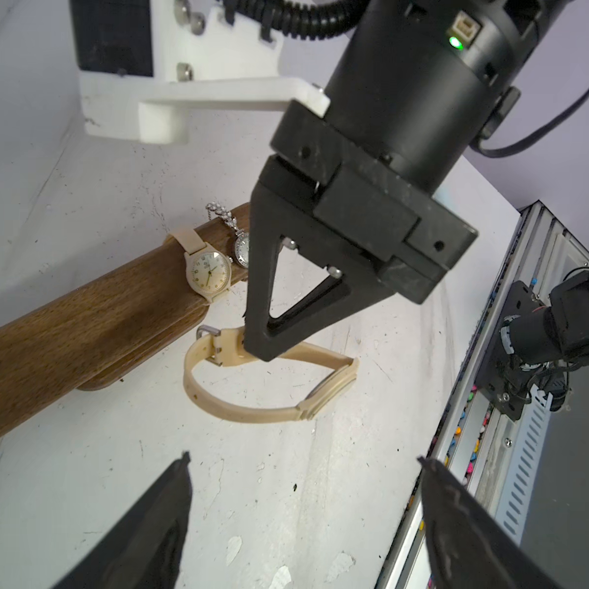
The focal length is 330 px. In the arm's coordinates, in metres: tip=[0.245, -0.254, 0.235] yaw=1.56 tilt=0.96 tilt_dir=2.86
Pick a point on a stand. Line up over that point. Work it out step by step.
Stand: pixel (26, 348)
Spot straight below the gripper: (219, 464)
Offset right in the picture ≈ -0.124 m
Offset up in the picture ≈ 0.059 m
Picture right, in the arm's axes = (cos(yaw), sin(yaw)) = (cos(1.56), sin(1.56)) = (0.011, 1.000)
Picture up, in the arm's axes = (-sin(yaw), cos(yaw)) = (-1.000, 0.011)
Move = offset right × picture right + offset up × picture up = -0.124 × (0.011, 1.000) + 0.059 × (-1.000, 0.011) = (-0.060, -0.123) m
Goal = tip + move = (0.245, -0.254) + (-0.060, -0.123) = (0.185, -0.377) m
Distance to move = √((-0.060)² + (-0.123)²) = 0.137 m
Lined up before moving (within 0.02 m)? 0.137 ≥ 0.02, so no
